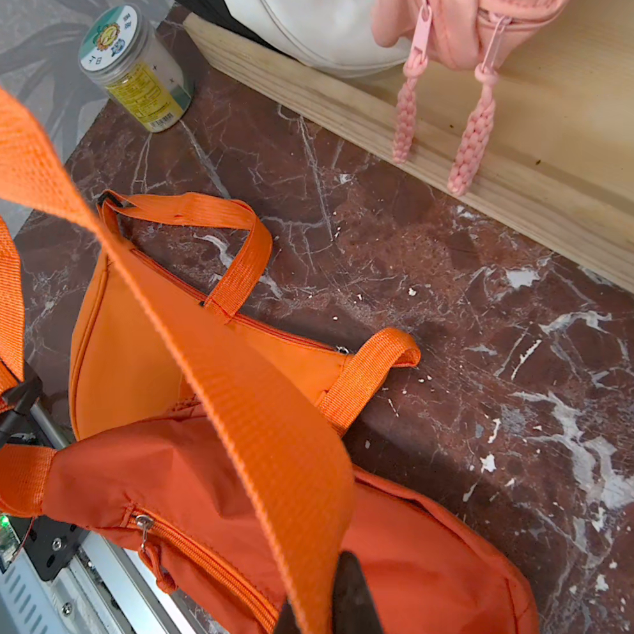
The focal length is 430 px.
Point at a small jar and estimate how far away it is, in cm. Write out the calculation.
Position in the image: (126, 57)
Edge pixels: (109, 93), (165, 47)
Size in the image = √((165 − 109)² + (93 − 47)²) = 72 px
Physical size ≈ 7.2 cm
Depth = focal length × physical size / size in the image = 430 × 7.2 / 72 = 43.0 cm
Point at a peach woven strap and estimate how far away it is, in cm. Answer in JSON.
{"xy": [193, 209], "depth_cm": 43.6}
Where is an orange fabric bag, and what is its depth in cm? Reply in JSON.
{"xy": [245, 473], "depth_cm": 7.0}
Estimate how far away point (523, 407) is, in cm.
28.7
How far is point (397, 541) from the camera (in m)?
0.238
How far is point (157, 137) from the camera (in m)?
0.500
